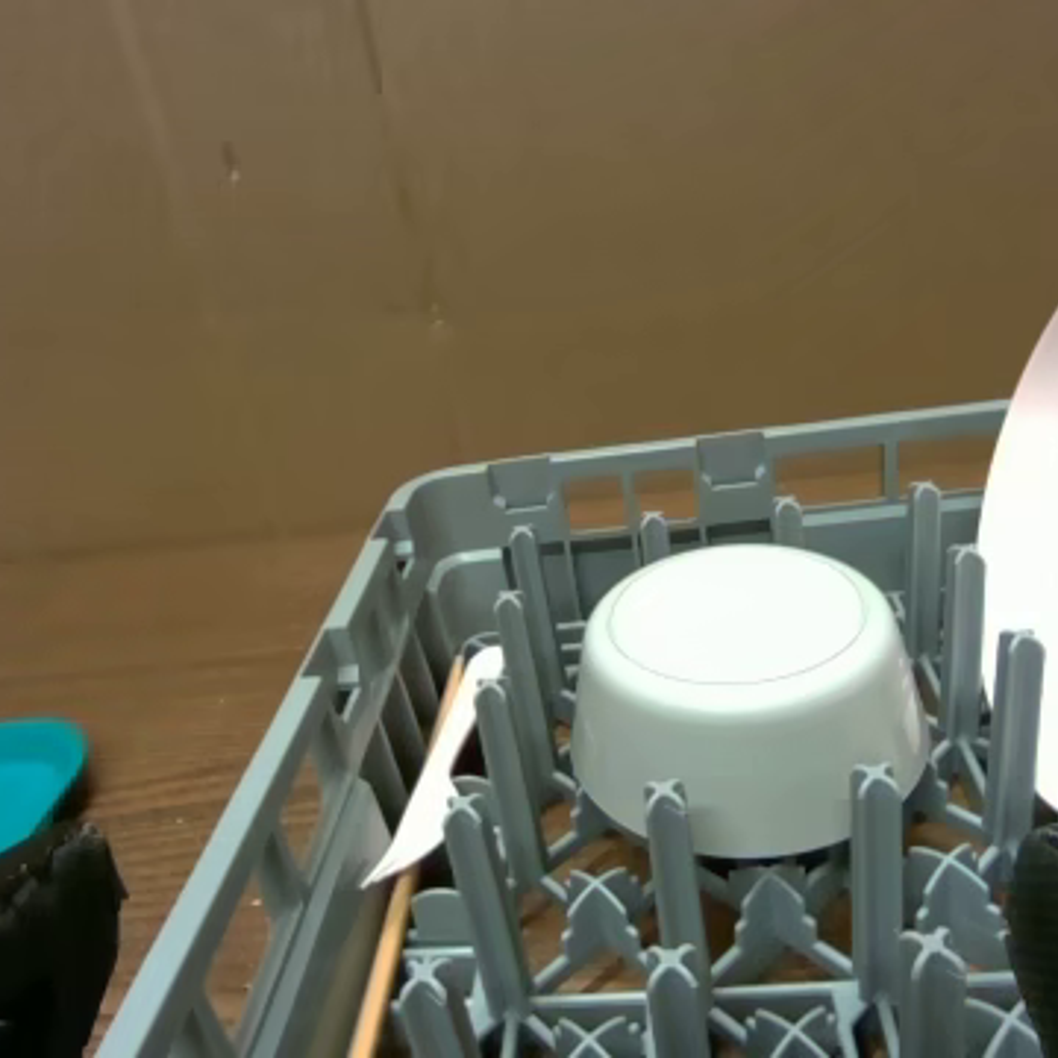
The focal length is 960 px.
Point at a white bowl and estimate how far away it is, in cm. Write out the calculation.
Position in the image: (742, 671)
Opposite edges: (577, 702), (915, 702)
Size in pixels = 915 - 577 = 338 px
Real size ≈ 10.2 cm
Distance = focal length * real size / size in pixels = 960 * 10.2 / 338 = 29.0 cm
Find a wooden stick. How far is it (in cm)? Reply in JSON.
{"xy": [389, 944], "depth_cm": 29.1}
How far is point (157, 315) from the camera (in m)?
0.605
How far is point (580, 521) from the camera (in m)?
0.449
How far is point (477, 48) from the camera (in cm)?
51.9
